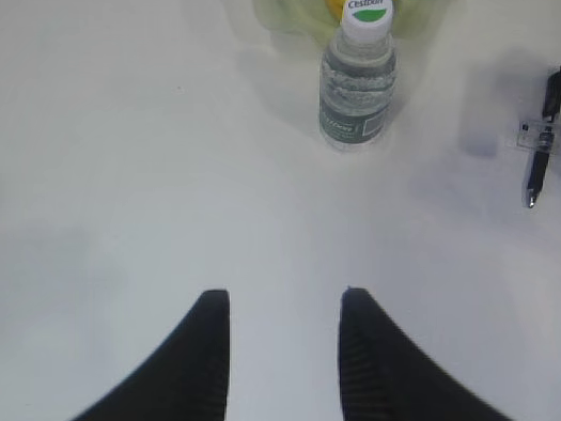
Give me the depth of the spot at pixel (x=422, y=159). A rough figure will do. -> 48 cm
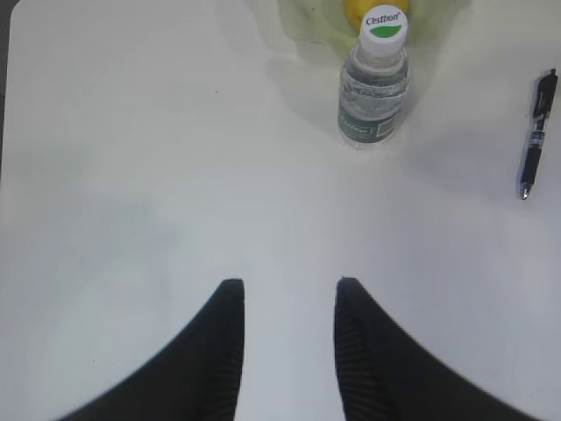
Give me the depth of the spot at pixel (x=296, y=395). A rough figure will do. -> 41 cm
